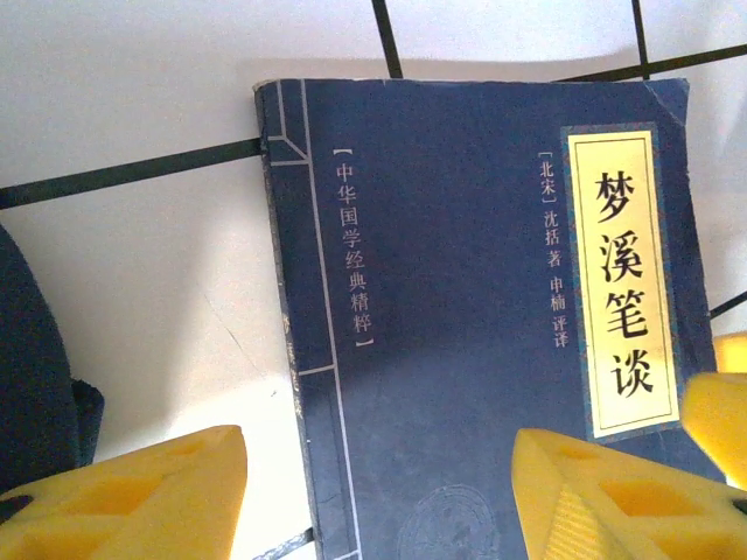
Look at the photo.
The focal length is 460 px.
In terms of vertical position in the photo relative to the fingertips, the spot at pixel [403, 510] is further down.
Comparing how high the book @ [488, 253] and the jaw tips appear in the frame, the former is higher.
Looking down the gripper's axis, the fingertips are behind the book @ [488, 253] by 4.7 cm.
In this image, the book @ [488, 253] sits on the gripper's right.
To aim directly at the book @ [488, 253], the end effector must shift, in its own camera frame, up.
